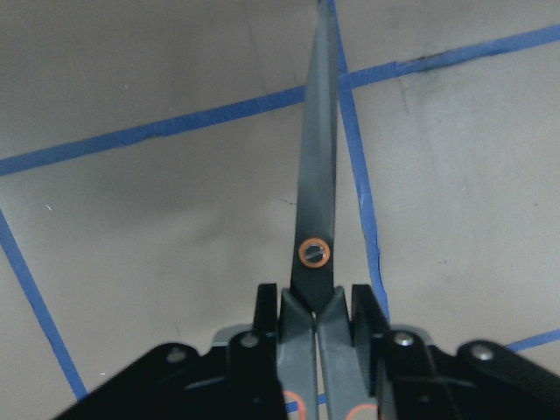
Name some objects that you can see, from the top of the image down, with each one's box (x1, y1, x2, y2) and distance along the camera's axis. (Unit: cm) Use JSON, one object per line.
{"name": "blue tape", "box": [340, 24, 560, 89], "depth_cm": 27.0}
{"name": "blue tape", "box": [0, 87, 304, 176], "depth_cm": 26.1}
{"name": "blue tape", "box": [340, 90, 389, 320], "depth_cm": 29.5}
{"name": "blue tape", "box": [0, 210, 88, 400], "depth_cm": 27.1}
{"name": "blue tape", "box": [507, 329, 560, 352], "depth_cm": 34.1}

